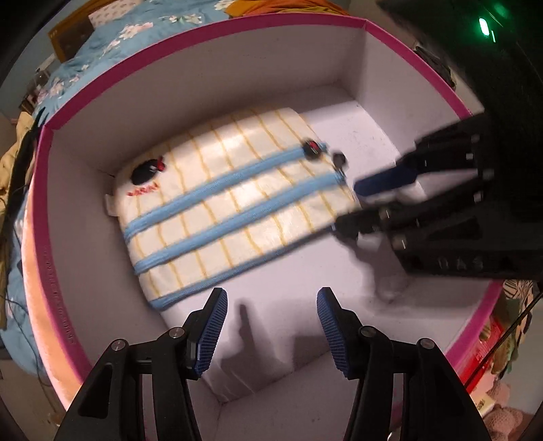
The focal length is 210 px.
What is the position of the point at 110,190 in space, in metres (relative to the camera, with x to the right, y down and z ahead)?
(-0.146, -0.044, 0.144)

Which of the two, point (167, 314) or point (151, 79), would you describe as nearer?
point (151, 79)

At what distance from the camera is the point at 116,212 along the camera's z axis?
5.46 inches

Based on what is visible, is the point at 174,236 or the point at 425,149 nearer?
the point at 425,149

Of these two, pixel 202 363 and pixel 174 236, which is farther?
pixel 174 236

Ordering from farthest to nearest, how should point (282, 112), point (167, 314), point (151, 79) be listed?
1. point (282, 112)
2. point (167, 314)
3. point (151, 79)

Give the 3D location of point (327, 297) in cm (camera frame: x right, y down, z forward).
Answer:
(2.9, 3.0, 10.4)

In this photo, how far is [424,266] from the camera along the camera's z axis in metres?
0.076

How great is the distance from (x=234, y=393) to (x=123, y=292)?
11.7 cm

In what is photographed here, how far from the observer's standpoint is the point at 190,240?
0.144 meters

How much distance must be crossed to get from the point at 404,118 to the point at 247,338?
0.822 feet

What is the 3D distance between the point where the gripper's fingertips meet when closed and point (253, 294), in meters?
0.027

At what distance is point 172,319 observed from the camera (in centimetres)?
14.4

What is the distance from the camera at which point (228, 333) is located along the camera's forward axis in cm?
14.5

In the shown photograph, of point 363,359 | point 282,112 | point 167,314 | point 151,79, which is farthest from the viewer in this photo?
point 282,112

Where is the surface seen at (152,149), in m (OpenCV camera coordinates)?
(-0.106, -0.079, 0.150)

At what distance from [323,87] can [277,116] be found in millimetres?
94

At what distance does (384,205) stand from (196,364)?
0.120 meters

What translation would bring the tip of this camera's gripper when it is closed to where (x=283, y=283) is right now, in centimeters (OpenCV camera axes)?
(0.8, -0.1, 2.5)

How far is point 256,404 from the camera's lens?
0.119 m

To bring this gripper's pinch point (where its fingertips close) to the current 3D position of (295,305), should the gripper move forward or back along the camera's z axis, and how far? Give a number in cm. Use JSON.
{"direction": "forward", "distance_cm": 2.3}

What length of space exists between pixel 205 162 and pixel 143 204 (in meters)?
0.060

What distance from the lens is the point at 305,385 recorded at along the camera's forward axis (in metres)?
0.117

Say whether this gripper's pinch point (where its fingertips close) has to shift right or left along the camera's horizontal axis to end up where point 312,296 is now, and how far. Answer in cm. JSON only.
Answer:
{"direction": "right", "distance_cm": 3.1}

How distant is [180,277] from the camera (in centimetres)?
14.2

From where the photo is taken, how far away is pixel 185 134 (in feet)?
0.508

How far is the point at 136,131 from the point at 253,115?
10.4 centimetres
